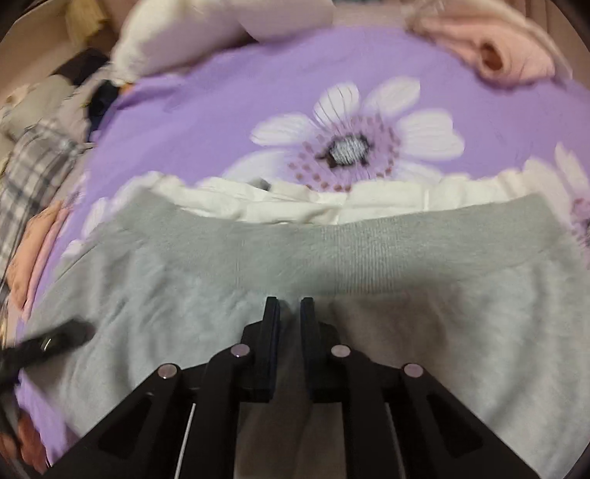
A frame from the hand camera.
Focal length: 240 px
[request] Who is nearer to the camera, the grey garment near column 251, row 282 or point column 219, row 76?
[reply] the grey garment near column 251, row 282
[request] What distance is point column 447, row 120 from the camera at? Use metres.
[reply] 0.187 metres
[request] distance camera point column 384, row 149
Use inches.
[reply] 7.5 inches
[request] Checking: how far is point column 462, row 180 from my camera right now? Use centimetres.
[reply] 13.1 centimetres
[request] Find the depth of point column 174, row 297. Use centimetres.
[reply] 13.2 centimetres
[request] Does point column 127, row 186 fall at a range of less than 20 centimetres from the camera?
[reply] no
